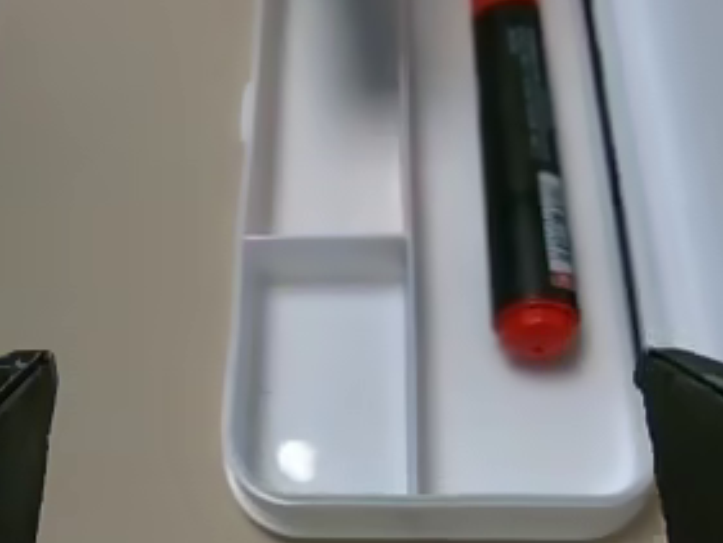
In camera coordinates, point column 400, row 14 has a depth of 27.0 cm.
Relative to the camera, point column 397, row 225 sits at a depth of 23.9 cm.
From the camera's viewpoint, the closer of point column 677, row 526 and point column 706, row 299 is point column 677, row 526.
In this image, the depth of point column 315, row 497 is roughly 19.5 cm.
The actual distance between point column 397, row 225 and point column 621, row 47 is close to 6.9 cm.
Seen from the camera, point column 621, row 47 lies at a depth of 25.1 cm.
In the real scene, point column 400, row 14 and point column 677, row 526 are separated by 18.7 cm, point to point.
